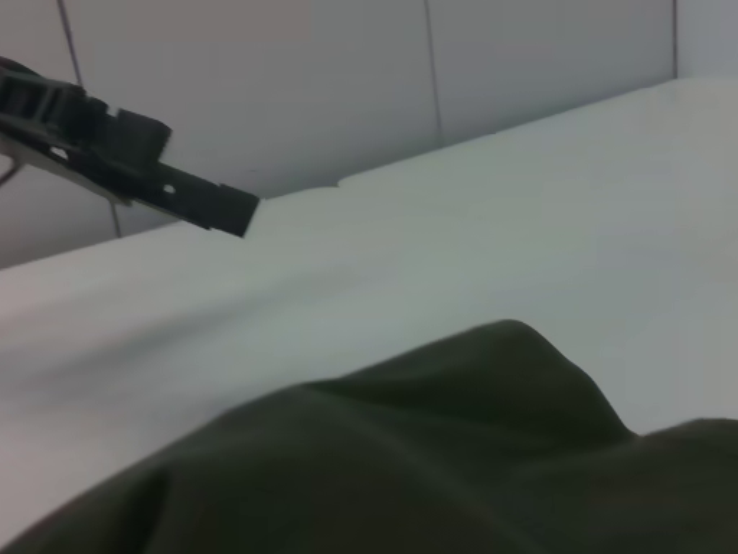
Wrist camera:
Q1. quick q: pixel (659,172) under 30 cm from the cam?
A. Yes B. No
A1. B.

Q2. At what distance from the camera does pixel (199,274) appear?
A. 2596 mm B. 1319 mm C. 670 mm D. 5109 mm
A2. C.

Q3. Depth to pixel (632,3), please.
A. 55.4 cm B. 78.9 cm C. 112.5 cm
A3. C.

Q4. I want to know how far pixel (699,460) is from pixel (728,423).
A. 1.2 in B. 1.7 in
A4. A.

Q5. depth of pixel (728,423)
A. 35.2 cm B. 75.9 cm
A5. A.

